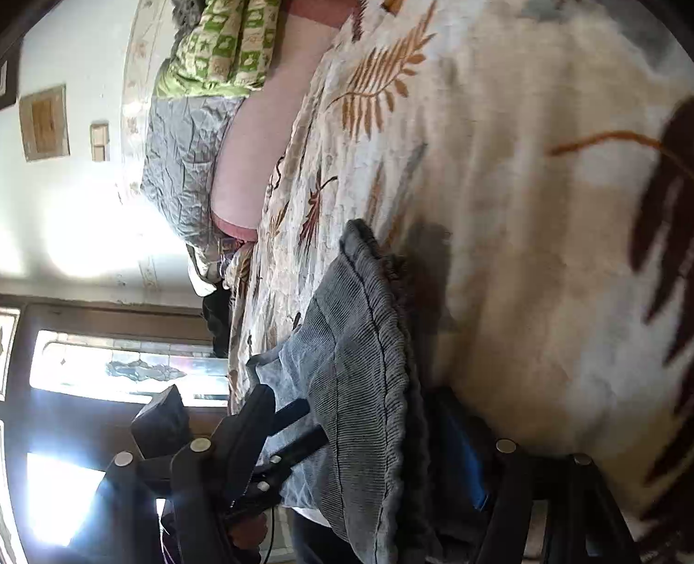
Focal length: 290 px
Which one is closer up, pixel (156, 284) or pixel (138, 242)?
pixel (138, 242)
Based on this photo, what's the distance between pixel (156, 284) and pixel (318, 138)? In cm, please. Roughly is fine. Just the number.
157
Would pixel (494, 123) be farther from the viewpoint than pixel (318, 138)?
no
What distance separates pixel (332, 375) from the camera? In cm, please. Roughly is fine. Just the number.
15
If you measured from the camera, would pixel (187, 349) or pixel (377, 346) be closer?
pixel (377, 346)
